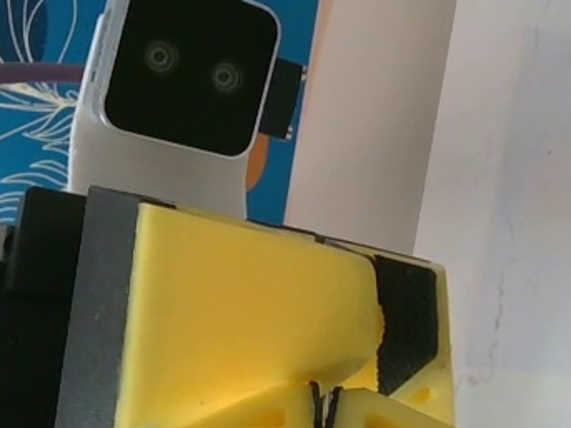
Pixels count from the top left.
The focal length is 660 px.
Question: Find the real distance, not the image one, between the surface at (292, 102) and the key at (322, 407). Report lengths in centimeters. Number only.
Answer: 12.1

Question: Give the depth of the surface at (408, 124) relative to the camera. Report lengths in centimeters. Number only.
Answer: 73.8

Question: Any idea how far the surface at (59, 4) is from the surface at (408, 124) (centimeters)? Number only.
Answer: 39.6

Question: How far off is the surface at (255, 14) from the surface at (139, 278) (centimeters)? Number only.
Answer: 9.8

